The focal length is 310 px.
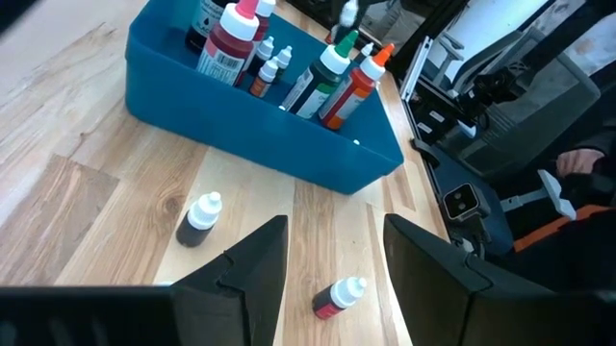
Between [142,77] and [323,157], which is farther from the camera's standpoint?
[323,157]

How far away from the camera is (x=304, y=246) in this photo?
26.8 cm

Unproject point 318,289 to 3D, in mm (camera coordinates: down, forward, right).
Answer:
(90, 247, 6)

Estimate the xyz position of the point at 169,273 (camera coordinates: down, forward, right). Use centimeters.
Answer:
(6.0, 19.1, -8.6)

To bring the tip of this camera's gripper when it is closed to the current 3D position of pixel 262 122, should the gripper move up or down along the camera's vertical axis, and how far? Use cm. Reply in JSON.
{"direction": "up", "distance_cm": 6.3}

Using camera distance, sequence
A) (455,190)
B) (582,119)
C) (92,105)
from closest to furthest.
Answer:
(92,105), (455,190), (582,119)

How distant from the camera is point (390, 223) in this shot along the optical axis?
0.320ft

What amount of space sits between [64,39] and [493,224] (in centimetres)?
165.3

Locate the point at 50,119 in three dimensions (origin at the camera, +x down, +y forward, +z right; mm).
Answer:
(-38, 207, -175)

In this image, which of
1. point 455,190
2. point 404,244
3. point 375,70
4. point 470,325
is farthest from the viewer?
point 455,190

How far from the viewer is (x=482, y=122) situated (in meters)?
0.94

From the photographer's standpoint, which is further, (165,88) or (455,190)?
(455,190)

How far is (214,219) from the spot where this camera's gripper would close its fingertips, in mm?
110

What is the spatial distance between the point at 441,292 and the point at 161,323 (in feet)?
0.19

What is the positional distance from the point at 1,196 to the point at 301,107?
0.829 ft

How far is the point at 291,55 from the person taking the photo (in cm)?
38.0

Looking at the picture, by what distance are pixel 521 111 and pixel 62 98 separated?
2.13 m

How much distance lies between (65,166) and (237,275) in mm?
192

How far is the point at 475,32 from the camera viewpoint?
3.41 meters

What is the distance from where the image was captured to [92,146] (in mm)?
212

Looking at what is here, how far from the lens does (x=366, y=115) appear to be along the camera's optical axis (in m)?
0.39

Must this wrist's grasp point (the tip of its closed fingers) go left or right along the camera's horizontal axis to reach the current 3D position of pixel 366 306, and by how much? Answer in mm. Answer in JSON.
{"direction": "right", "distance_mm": 38}

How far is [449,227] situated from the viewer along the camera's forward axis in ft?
1.41

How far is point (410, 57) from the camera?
75.3 cm

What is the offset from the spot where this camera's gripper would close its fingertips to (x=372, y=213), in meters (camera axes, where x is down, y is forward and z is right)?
(0.024, 0.246, 0.061)

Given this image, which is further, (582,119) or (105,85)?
(582,119)

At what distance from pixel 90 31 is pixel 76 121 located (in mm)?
118
